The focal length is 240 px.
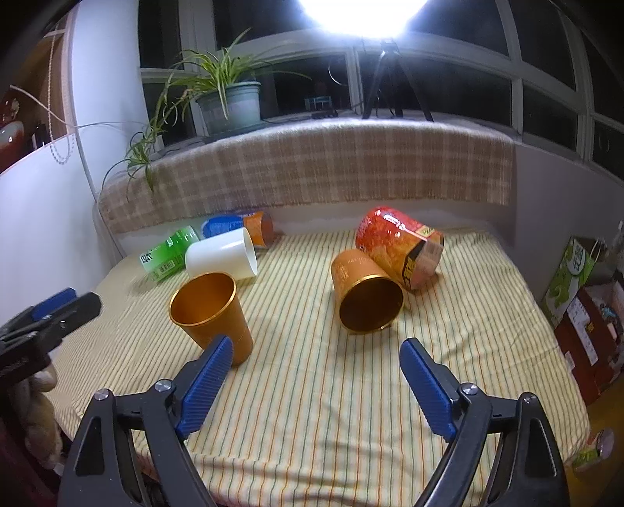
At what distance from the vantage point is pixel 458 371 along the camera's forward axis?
0.194 meters

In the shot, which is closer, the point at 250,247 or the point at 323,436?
the point at 323,436

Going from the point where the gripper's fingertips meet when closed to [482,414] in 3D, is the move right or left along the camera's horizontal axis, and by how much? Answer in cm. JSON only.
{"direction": "right", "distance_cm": 5.1}

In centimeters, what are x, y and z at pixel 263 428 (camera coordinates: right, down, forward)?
(-4.6, 14.5, 18.2)

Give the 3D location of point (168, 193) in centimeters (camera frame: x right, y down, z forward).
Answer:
(-30.0, -15.8, 41.2)

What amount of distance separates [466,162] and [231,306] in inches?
16.40

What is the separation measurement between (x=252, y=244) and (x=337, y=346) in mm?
222

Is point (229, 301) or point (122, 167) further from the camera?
point (122, 167)

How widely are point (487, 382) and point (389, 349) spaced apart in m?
0.117

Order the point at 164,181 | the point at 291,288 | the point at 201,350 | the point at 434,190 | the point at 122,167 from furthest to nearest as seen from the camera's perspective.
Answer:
1. the point at 122,167
2. the point at 164,181
3. the point at 434,190
4. the point at 291,288
5. the point at 201,350

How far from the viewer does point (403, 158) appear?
1.113ft

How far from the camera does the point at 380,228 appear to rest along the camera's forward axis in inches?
11.29

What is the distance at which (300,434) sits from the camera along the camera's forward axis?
175 mm

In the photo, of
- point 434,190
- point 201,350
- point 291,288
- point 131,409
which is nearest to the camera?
point 131,409

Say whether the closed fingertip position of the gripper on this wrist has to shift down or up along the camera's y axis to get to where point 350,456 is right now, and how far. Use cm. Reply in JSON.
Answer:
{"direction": "down", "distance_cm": 11.8}

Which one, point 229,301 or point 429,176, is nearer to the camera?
point 229,301

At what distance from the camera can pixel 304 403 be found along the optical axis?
20.0 cm

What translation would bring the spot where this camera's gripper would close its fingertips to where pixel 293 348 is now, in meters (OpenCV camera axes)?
(-0.023, 0.050, 0.123)

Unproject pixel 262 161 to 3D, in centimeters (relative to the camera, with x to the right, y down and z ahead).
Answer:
(-8.6, -18.1, 36.6)

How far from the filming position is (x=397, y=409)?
182 mm

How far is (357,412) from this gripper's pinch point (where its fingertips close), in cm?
11.4

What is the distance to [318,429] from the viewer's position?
0.178 metres

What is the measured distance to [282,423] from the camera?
0.185 meters

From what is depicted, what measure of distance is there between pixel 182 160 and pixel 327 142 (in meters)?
0.272

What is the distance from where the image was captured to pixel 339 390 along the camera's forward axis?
20.7cm

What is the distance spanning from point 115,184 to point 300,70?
949 mm

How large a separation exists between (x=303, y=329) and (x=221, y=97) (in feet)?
1.343
